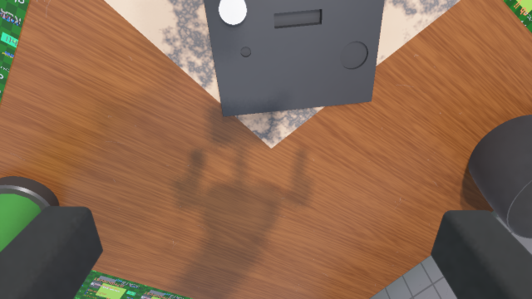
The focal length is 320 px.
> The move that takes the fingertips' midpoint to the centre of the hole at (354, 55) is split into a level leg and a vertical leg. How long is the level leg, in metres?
0.123
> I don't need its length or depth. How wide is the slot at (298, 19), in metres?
0.014
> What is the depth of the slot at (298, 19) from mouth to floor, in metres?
0.010
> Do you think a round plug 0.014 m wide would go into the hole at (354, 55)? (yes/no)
yes
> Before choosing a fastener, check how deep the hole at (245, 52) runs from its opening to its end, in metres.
0.004
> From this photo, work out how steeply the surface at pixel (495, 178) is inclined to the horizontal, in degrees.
85
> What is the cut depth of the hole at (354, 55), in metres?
0.004
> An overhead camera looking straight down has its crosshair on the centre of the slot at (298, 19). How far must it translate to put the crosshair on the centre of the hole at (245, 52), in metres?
0.062
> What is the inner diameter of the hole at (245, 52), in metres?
0.011
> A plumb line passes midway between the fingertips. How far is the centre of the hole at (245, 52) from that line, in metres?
0.029
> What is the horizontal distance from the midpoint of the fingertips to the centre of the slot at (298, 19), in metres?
0.054
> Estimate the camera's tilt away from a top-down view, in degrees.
35
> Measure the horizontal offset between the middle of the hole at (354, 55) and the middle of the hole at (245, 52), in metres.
0.117
